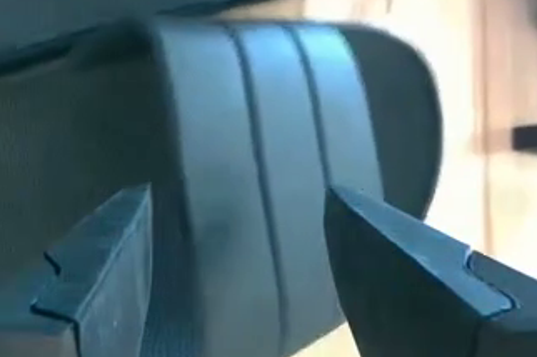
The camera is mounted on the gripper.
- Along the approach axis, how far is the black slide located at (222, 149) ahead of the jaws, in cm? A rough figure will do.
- approximately 1 centimetre
